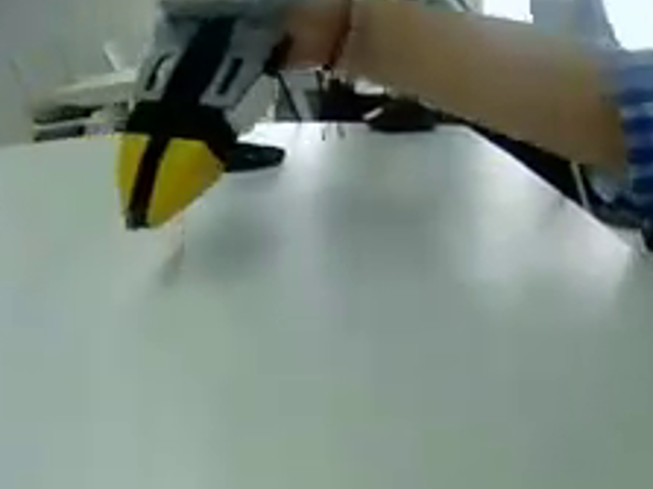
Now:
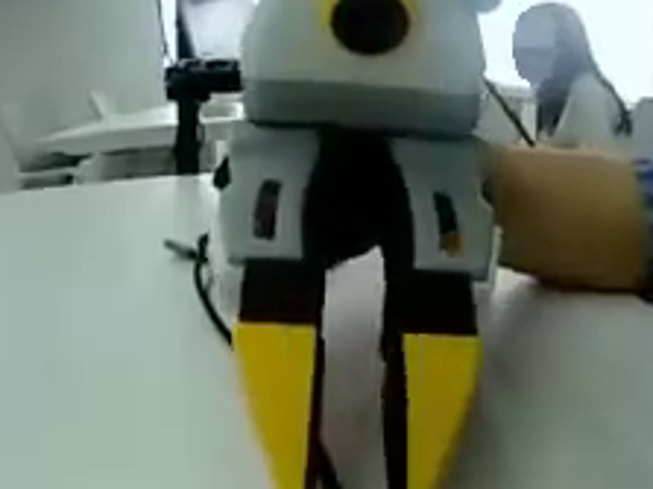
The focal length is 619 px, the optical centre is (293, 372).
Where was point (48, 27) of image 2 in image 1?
out of view
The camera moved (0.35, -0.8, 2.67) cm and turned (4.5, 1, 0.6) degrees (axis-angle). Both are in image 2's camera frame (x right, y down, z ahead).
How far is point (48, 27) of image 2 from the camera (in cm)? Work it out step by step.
Same point in image 1: out of view, so can't triangulate
Estimated depth ≈ 416.0 cm
